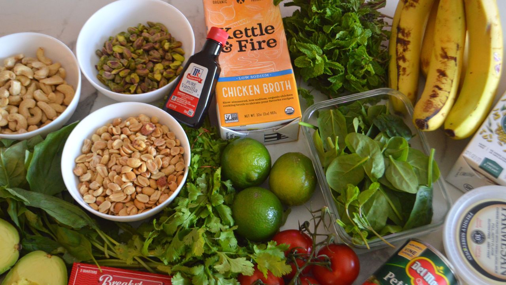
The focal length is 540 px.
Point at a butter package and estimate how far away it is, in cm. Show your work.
Pixel: (113, 276)
Opposite edges: (70, 274), (169, 280)
Span in pixels = sqrt((169 - 70)**2 + (280 - 274)**2) = 99 px
Actual span ~ 10.9 cm
Distance = focal length * actual span / span in pixels = 540 * 10.9 / 99 = 59.5 cm
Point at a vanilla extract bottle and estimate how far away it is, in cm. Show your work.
Pixel: (197, 81)
Opposite edges: (180, 122), (220, 29)
Span in pixels = sqrt((220 - 180)**2 + (122 - 29)**2) = 101 px
Actual span ~ 12.3 cm
Distance = focal length * actual span / span in pixels = 540 * 12.3 / 101 = 65.8 cm
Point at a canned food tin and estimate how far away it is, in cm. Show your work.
Pixel: (415, 266)
Opposite edges: (362, 284), (450, 265)
Span in pixels = sqrt((450 - 362)**2 + (284 - 265)**2) = 90 px
Actual span ~ 9.4 cm
Distance = focal length * actual span / span in pixels = 540 * 9.4 / 90 = 56.4 cm
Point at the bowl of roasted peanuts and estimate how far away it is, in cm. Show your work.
Pixel: (126, 160)
Opposite edges: (64, 181), (187, 141)
Span in pixels = sqrt((187 - 64)**2 + (181 - 141)**2) = 129 px
Actual span ~ 15.2 cm
Distance = focal length * actual span / span in pixels = 540 * 15.2 / 129 = 63.6 cm
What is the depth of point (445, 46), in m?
0.647
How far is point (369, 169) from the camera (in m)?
0.595
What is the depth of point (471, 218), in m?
0.582
